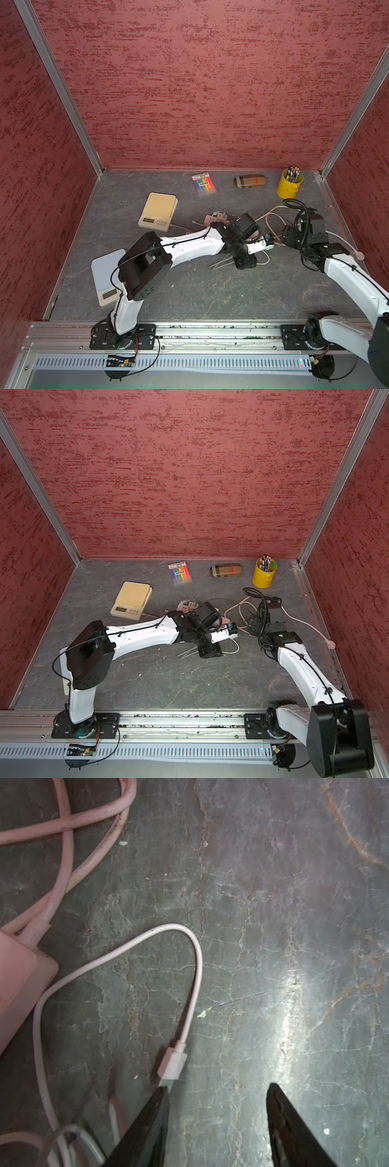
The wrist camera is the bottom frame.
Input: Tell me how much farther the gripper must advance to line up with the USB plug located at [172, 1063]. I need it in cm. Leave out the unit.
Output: 5.0
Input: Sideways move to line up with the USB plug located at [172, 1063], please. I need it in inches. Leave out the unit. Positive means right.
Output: -1.3
